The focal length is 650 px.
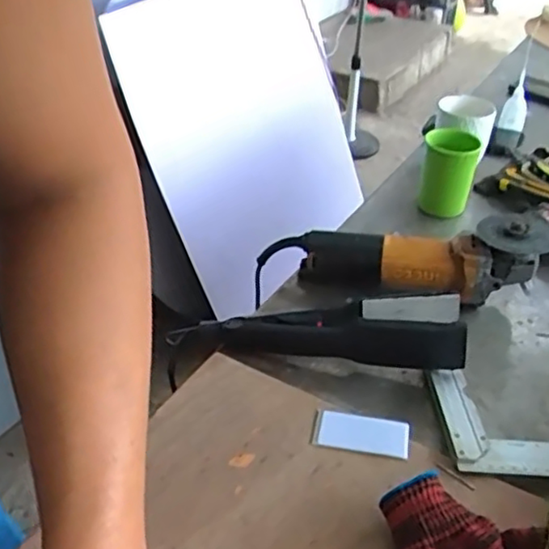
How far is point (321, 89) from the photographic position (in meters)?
1.942

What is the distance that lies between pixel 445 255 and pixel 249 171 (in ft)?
4.490

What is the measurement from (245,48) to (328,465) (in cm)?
166.7

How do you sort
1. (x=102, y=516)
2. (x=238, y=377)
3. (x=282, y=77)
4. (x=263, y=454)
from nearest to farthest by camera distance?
1. (x=102, y=516)
2. (x=263, y=454)
3. (x=238, y=377)
4. (x=282, y=77)

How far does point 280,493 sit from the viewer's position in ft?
1.690

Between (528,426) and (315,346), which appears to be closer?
(528,426)

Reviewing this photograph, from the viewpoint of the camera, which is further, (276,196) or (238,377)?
(276,196)

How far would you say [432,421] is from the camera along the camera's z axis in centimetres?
59.0

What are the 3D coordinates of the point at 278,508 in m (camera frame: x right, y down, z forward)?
(0.003, 0.184, 0.504)

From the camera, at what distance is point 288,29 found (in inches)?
75.68

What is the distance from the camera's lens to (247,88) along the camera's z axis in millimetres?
1996

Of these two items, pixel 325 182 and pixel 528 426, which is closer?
pixel 528 426

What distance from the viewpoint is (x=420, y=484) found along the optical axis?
485 mm

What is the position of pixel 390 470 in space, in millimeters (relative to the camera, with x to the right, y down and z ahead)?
(97, 163, 534)

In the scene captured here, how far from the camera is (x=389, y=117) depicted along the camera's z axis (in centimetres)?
261.8

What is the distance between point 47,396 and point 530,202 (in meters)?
0.729

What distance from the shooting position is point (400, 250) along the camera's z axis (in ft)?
2.419

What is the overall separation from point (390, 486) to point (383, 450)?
3.6 centimetres

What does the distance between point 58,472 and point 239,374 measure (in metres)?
0.294

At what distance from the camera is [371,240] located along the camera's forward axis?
2.405ft

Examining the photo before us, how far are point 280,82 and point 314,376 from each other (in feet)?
4.884

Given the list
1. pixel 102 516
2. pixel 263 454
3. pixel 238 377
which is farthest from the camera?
pixel 238 377

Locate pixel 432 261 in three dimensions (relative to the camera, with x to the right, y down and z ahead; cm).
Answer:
(17.8, -1.5, 72.1)
